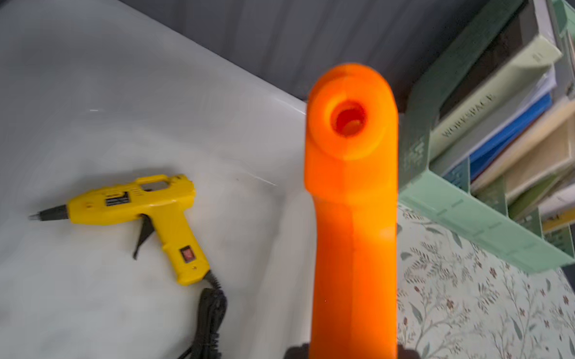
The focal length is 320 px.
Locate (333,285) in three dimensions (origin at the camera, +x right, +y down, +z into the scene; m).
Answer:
(0.012, 0.024, 0.077)

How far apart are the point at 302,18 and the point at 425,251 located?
1.183 feet

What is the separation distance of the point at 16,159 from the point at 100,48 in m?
0.12

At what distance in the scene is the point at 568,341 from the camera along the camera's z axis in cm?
49.4

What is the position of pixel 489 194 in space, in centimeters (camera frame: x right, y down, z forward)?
(34.4, 2.4, 50.1)

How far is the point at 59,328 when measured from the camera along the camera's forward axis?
318 mm

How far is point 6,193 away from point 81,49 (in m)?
0.14

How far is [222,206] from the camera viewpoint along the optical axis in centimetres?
40.9

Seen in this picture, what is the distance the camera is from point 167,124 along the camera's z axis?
41.4 centimetres

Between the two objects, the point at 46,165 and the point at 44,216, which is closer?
the point at 44,216

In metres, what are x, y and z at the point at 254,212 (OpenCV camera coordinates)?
(-0.038, 0.039, 0.418)

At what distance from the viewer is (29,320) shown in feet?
1.03

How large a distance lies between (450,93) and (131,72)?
0.42m

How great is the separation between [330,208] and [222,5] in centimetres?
35.9

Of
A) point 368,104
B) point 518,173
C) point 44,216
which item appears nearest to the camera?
point 368,104

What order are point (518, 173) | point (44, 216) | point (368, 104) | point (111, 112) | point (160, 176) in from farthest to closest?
point (518, 173)
point (111, 112)
point (160, 176)
point (44, 216)
point (368, 104)

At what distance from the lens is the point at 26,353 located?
1.000ft

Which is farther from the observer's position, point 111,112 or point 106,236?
point 111,112

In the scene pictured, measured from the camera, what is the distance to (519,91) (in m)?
0.37

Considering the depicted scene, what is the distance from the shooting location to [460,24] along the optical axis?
495 millimetres

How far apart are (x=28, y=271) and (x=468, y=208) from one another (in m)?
0.52

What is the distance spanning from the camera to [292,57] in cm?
47.3

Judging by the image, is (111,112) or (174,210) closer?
(174,210)
